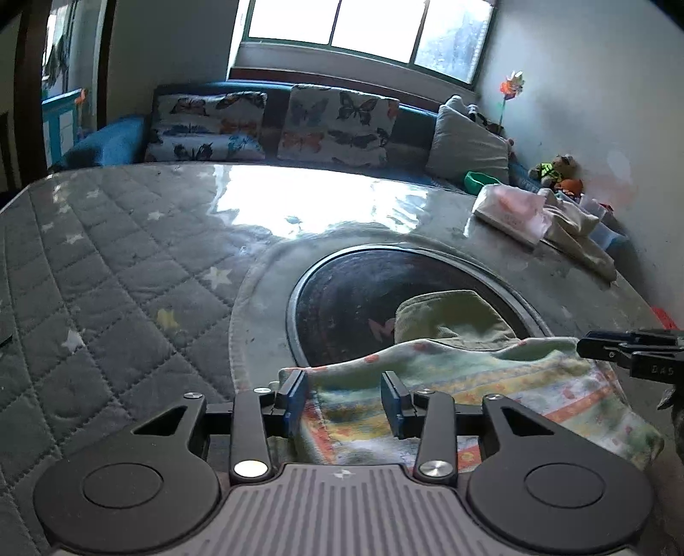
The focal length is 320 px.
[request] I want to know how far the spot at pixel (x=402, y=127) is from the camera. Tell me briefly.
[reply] Depth: 166.6 cm.
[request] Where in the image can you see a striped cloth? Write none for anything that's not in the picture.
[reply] (x=491, y=385)
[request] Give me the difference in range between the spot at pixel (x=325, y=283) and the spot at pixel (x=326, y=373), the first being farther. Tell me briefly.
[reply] by 9.5 cm
